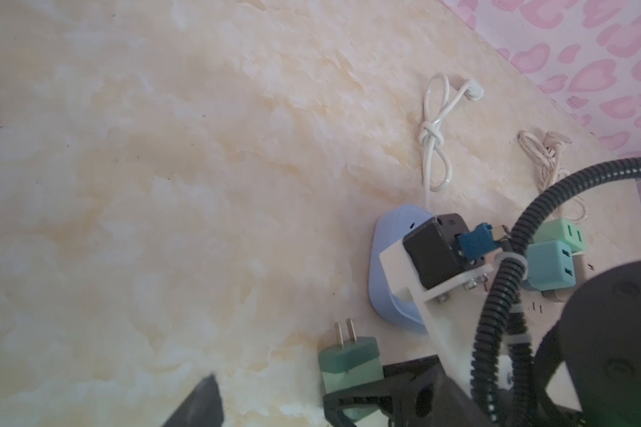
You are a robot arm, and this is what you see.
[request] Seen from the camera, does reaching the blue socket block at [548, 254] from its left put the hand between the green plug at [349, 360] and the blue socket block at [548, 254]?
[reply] Yes.
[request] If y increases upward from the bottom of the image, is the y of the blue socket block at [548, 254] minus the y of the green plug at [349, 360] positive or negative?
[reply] Positive.
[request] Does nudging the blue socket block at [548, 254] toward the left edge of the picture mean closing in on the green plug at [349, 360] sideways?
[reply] Yes.
